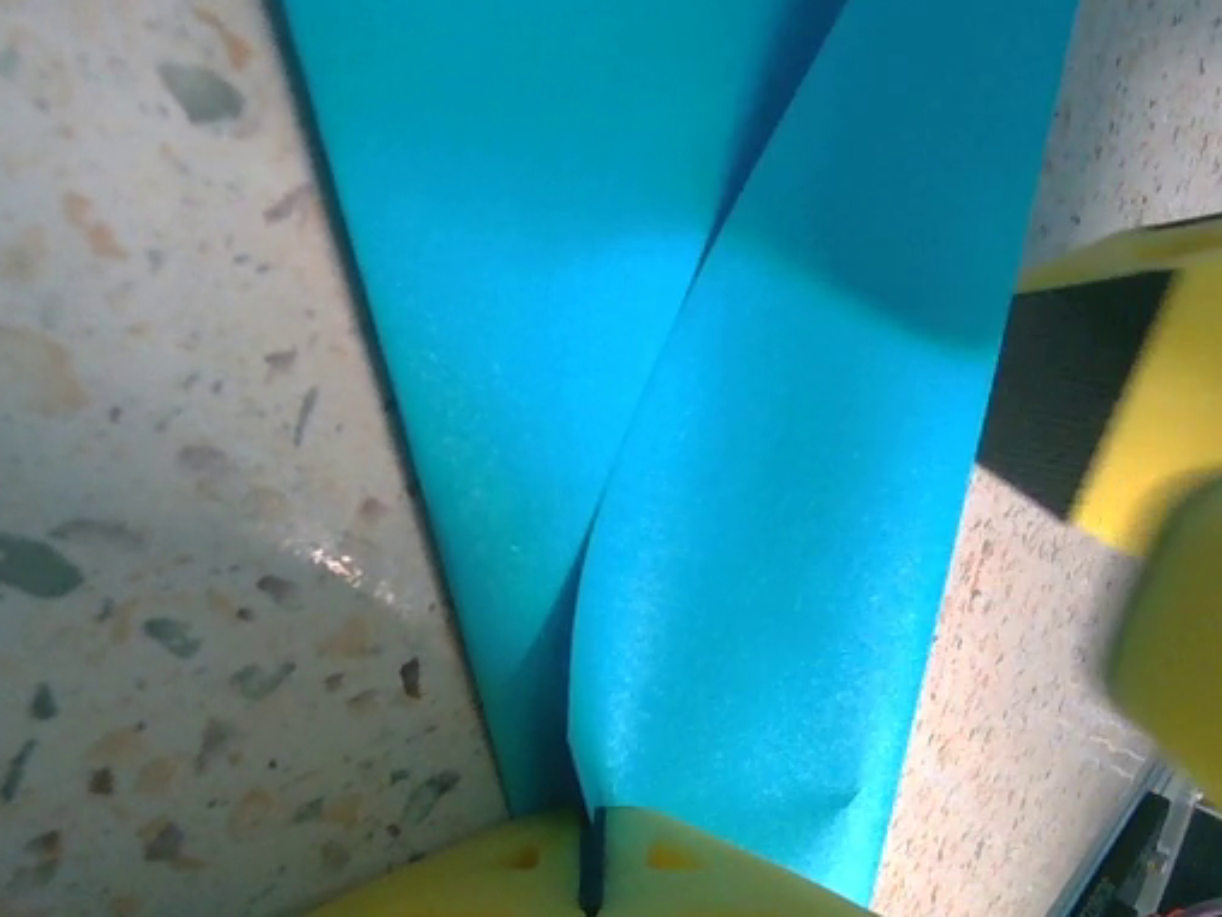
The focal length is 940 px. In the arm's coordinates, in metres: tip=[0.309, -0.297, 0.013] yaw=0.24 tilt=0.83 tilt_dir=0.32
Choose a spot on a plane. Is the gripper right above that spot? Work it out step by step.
Plane: at (773, 422)
Where the gripper would land: (568, 844)
Error right in the image ≈ 0.018 m
Error up in the image ≈ 0.042 m
Image right, in the arm's axes = (cos(yaw), sin(yaw)) = (cos(0.24), sin(0.24)) = (0.971, 0.238)
Image up, in the arm's axes = (-sin(yaw), cos(yaw)) = (-0.238, 0.971)
Move = error right × image right + error up × image up = 0.018 × (0.971, 0.238) + 0.042 × (-0.238, 0.971) = (0.007, 0.045) m
Target = tip + move = (0.309, -0.297) + (0.007, 0.045) = (0.316, -0.252) m
Length of the move = √(0.007² + 0.045²) = 0.046 m
Lined up (within 0.02 m)? 0.046 ≥ 0.02, so no
